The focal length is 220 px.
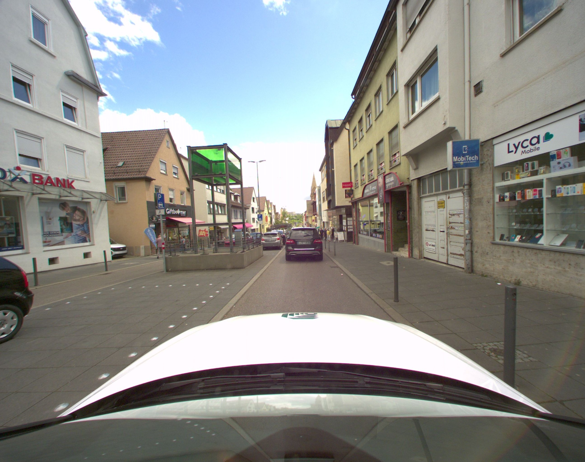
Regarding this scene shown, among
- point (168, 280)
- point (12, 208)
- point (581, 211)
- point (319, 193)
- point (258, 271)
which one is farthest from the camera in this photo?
point (319, 193)

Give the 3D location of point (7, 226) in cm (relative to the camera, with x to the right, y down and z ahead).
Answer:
(-1255, -12, 951)

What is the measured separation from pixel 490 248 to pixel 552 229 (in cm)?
125

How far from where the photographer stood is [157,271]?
975 centimetres

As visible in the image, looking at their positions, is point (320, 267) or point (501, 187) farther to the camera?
point (320, 267)

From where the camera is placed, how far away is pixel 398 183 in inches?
365

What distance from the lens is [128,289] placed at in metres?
6.26

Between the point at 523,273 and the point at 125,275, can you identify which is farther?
the point at 125,275

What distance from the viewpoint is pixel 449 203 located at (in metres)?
6.96

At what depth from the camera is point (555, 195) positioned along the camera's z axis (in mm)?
4000

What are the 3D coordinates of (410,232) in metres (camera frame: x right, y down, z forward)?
(4.80, 0.13, 9.22)

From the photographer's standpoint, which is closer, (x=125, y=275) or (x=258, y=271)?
(x=258, y=271)

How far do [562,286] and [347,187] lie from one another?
48.5ft

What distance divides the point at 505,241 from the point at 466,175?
6.31ft

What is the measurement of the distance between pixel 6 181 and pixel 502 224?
17.5m

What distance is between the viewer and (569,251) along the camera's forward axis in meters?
3.77

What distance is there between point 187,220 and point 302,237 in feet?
52.5

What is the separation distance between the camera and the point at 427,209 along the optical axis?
321 inches

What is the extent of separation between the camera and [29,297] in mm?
3632

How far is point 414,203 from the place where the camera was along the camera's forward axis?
344 inches

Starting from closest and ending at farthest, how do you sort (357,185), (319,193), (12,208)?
(12,208) → (357,185) → (319,193)

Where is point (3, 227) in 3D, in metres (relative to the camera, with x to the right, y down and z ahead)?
(-12.49, -0.07, 9.33)

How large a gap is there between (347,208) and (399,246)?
11.2 metres
